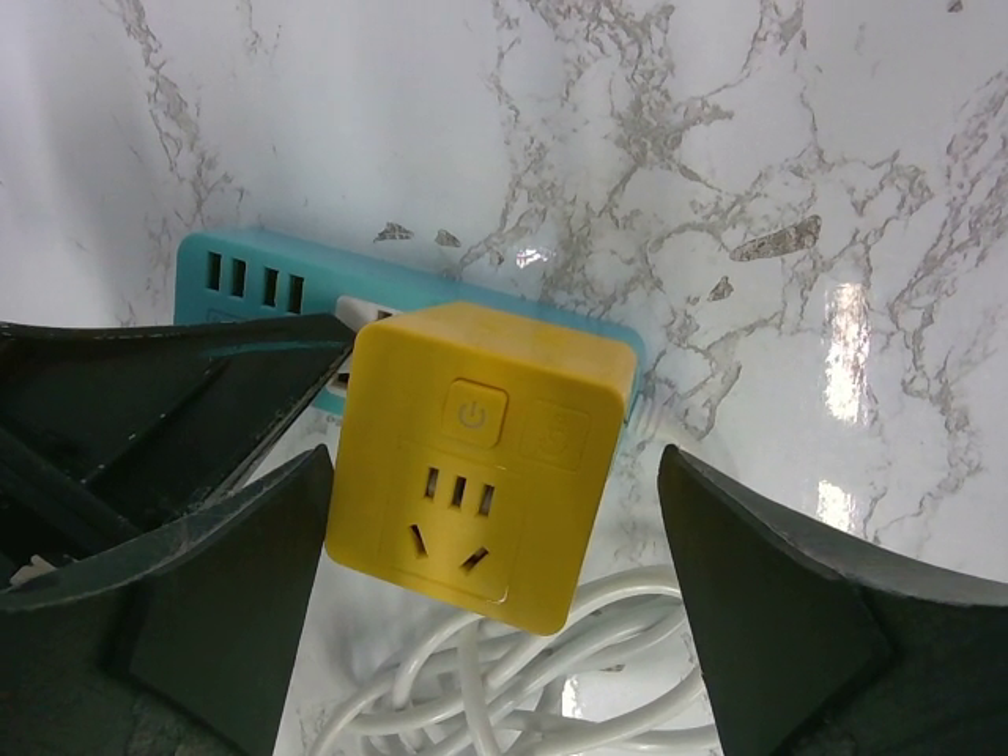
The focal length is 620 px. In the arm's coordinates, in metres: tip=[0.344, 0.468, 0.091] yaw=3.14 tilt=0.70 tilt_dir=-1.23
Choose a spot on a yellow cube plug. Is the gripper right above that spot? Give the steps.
Yellow cube plug: pixel (481, 457)
Spot straight below the gripper: (493, 465)
Error right in the image ≈ 0.003 m
Error up in the image ≈ 0.009 m
Image right, in the arm's axes = (cos(yaw), sin(yaw)) = (cos(3.14), sin(3.14)) = (-1.000, 0.002)
Image up, in the arm's axes = (-sin(yaw), cos(yaw)) = (-0.002, -1.000)
Move = error right × image right + error up × image up = 0.003 × (-1.000, 0.002) + 0.009 × (-0.002, -1.000) = (-0.003, -0.009) m
New position = tip + move = (0.344, 0.468) + (-0.003, -0.009) = (0.341, 0.459) m
Distance to move = √((-0.003)² + (-0.009)²) = 0.009 m
Lined up (within 0.02 m)? 0.009 < 0.02, so yes
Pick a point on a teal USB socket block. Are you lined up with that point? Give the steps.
Teal USB socket block: pixel (260, 284)
Spot straight below the gripper: (493, 465)
Error right in the image ≈ -0.090 m
Error up in the image ≈ 0.041 m
Image right, in the arm's axes = (cos(yaw), sin(yaw)) = (cos(3.14), sin(3.14)) = (-1.000, 0.002)
Image up, in the arm's axes = (-sin(yaw), cos(yaw)) = (-0.002, -1.000)
Move = error right × image right + error up × image up = -0.090 × (-1.000, 0.002) + 0.041 × (-0.002, -1.000) = (0.090, -0.041) m
New position = tip + move = (0.344, 0.468) + (0.090, -0.041) = (0.434, 0.427) m
Distance to move = √(0.090² + (-0.041)²) = 0.099 m
Lined up (within 0.02 m)? 0.099 ≥ 0.02, so no
